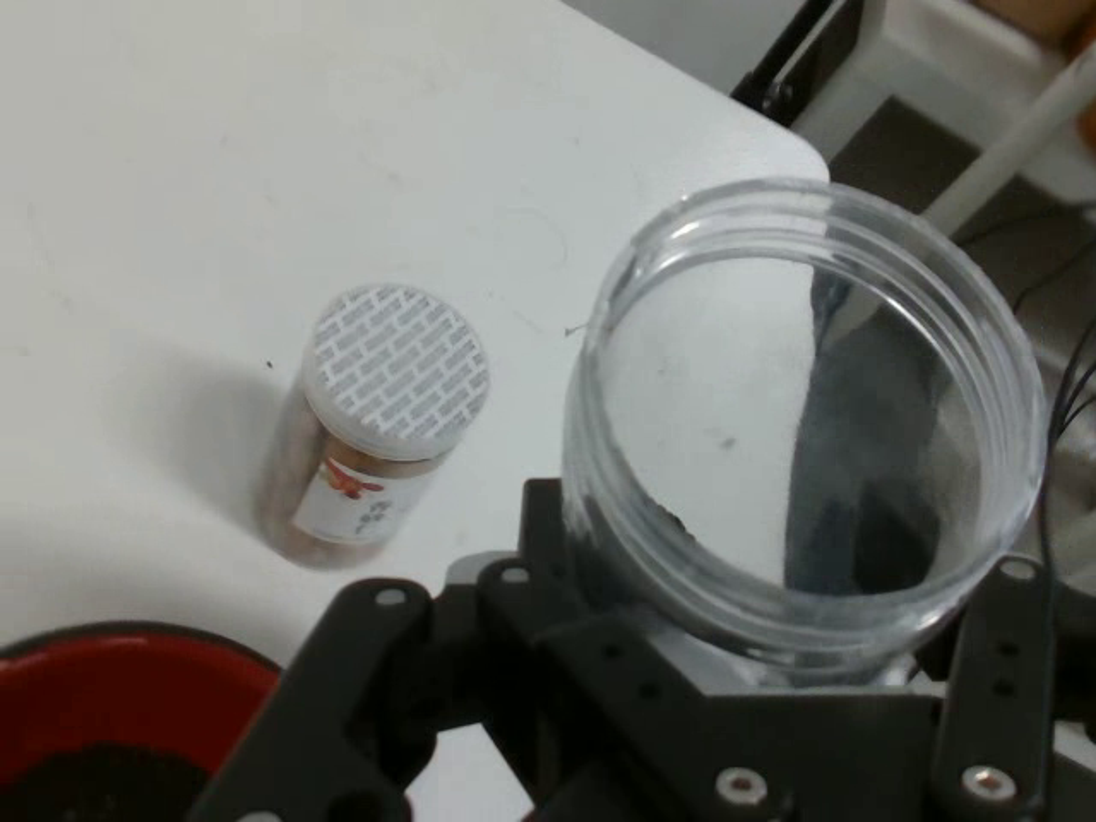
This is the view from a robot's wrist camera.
the spice jar seen at (394, 381) width, estimated ... 5.7 cm.
the red bowl seen at (168, 689) depth (from camera) ... 34.7 cm.
